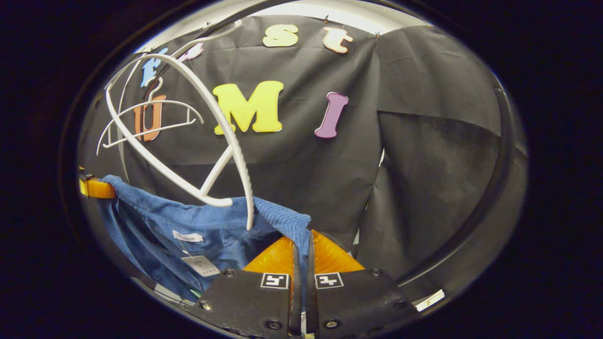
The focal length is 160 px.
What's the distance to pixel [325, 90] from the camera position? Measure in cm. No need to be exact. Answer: 62 centimetres
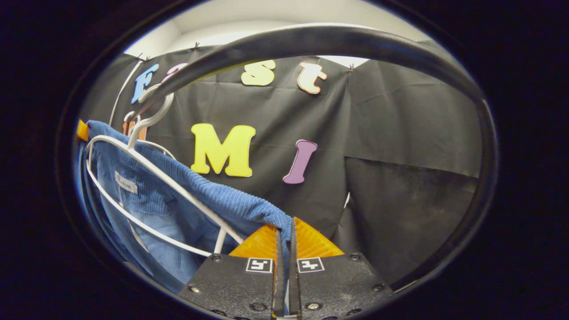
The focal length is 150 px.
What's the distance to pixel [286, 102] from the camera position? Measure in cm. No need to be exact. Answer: 66 centimetres
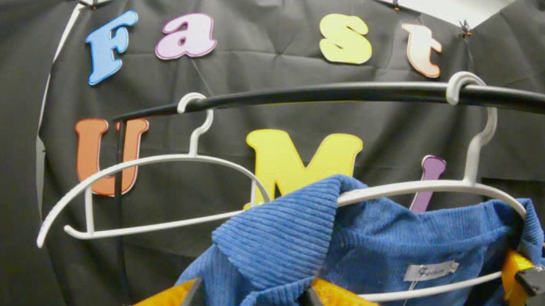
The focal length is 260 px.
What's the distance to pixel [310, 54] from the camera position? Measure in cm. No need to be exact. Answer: 70 centimetres
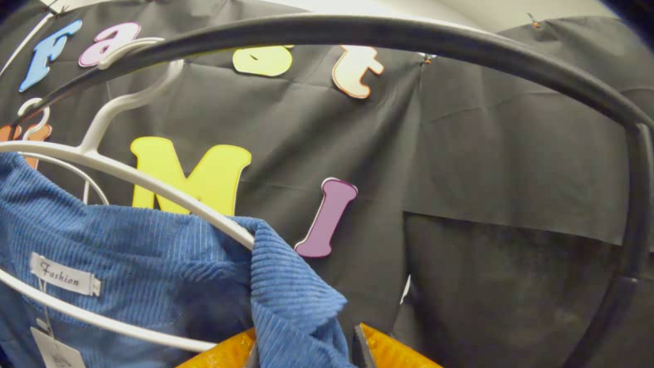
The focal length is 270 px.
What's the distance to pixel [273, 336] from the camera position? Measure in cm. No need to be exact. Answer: 11 centimetres
